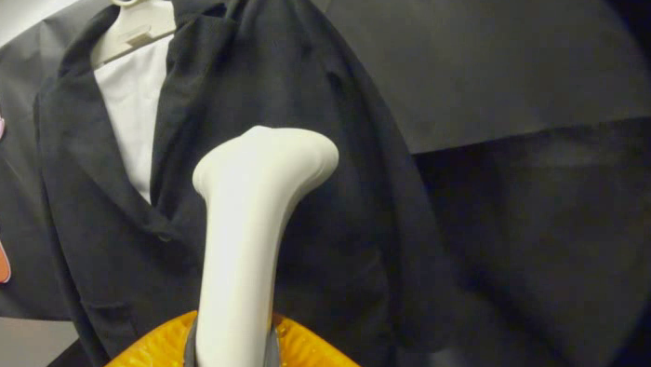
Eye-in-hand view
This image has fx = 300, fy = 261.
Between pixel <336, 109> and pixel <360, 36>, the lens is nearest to pixel <336, 109>.
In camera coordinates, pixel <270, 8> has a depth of 229 mm.
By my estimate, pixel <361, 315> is 243 mm from the camera.
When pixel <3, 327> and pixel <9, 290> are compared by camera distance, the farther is pixel <9, 290>.
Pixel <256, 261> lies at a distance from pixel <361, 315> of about 167 mm.
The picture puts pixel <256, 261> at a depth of 121 mm.
